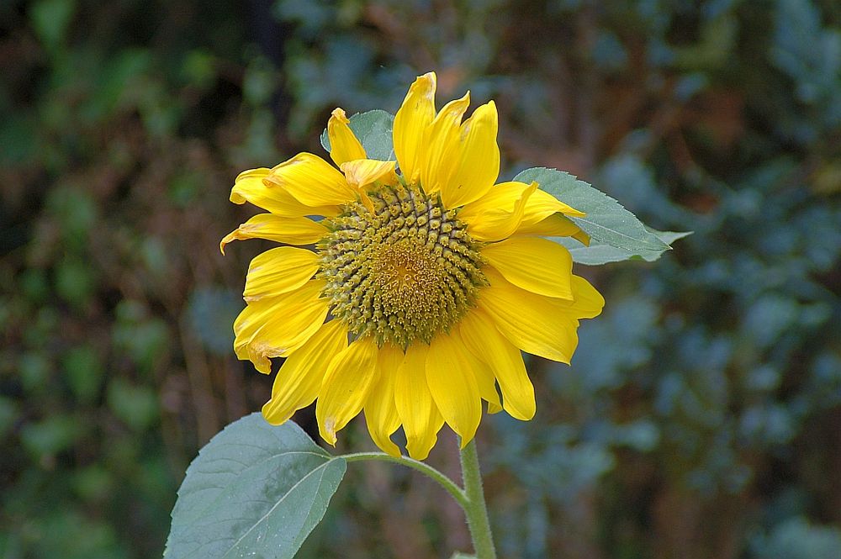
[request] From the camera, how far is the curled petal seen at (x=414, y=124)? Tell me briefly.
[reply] 55.9 centimeters from the camera.
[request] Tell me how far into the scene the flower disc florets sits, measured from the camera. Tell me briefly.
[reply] Looks like 59.8 centimeters.
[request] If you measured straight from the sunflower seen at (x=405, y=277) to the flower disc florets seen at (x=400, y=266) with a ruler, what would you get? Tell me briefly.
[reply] Straight line: 0.6 centimeters.
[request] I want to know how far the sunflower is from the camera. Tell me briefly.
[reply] Close to 59.5 centimeters.
